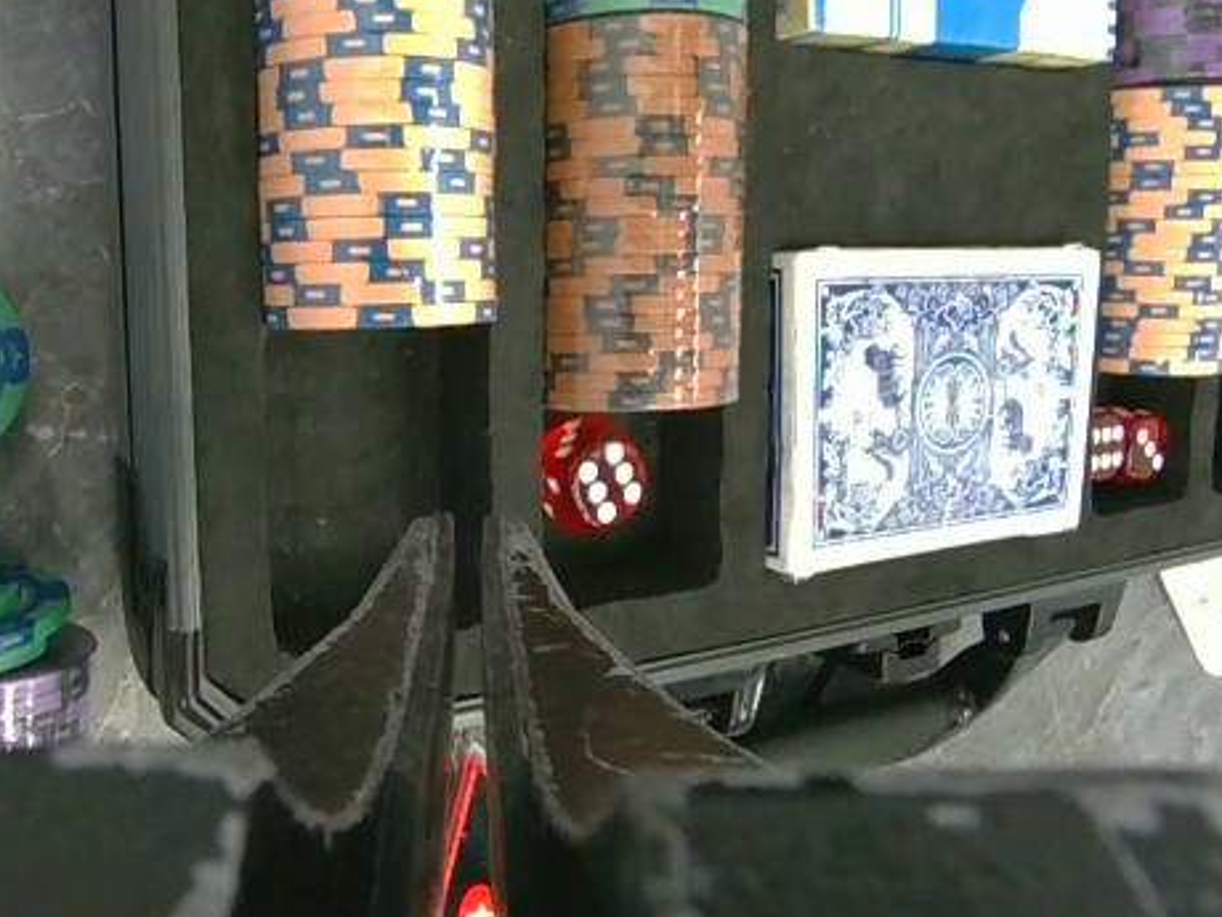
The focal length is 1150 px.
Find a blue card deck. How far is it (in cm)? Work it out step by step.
Position in the image: (933, 402)
Edge pixels: (933, 251), (933, 551)
Size in the image = 551 - 251 = 300 px
True size: about 6.5 cm
Distance from the camera = focal length * true size / size in the image = 1150 * 6.5 / 300 = 24.9 cm
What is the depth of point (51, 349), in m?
0.218
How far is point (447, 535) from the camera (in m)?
0.137
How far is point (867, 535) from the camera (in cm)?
23.9
